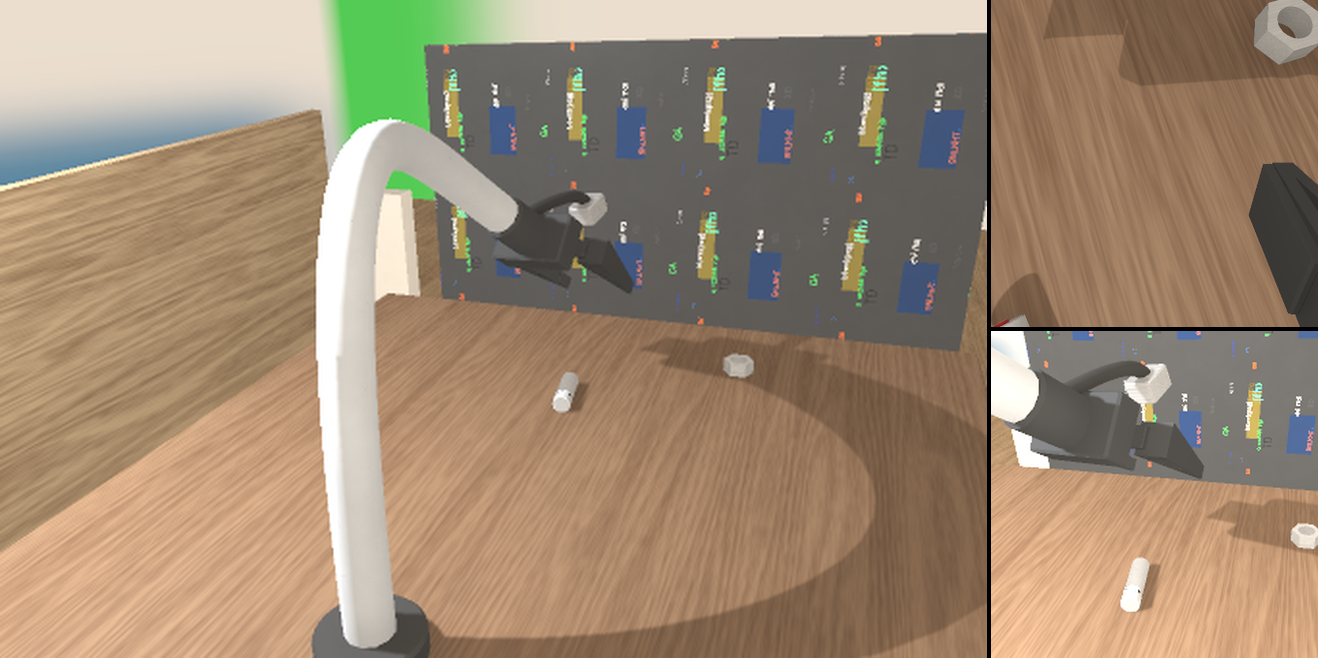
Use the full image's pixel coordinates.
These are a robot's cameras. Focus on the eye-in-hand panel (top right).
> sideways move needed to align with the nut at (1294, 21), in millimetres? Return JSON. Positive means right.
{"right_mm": 129}
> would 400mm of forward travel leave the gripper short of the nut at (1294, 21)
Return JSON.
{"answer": false}
